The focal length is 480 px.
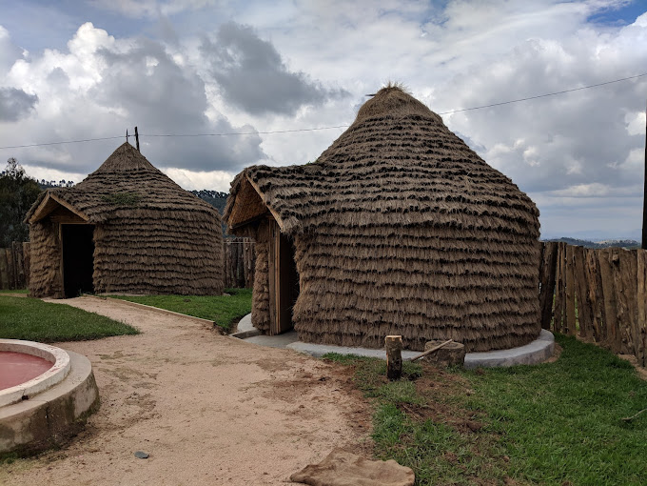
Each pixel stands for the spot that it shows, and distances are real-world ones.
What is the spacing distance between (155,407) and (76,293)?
14704 millimetres

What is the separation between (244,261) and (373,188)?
43.6ft

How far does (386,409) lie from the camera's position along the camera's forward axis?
5281 mm

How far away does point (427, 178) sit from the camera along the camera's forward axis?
8.83 metres

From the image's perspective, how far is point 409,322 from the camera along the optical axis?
309 inches

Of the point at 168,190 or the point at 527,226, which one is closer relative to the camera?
the point at 527,226

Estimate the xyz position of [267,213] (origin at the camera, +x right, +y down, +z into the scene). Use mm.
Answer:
(-1221, -637, 10445)

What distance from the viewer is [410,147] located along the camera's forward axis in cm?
973

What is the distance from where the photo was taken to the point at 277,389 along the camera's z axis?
20.5 feet

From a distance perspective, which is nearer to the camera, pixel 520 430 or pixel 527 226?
pixel 520 430

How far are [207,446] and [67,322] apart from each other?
657cm

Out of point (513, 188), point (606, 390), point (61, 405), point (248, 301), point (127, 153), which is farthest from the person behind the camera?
point (127, 153)

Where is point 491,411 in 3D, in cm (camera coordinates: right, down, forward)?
(189, 189, 534)

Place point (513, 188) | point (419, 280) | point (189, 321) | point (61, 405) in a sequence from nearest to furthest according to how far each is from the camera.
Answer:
1. point (61, 405)
2. point (419, 280)
3. point (513, 188)
4. point (189, 321)

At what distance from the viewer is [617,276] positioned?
8.02 metres

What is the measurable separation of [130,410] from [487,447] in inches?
150

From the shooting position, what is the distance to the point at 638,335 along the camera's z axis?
760 cm

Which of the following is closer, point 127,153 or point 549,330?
point 549,330

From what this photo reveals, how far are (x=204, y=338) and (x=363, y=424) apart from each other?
16.8ft

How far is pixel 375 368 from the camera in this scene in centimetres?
679

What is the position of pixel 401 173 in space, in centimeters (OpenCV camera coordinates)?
(147, -129, 891)

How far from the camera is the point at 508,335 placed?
27.1 ft

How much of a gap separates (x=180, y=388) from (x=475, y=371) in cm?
426
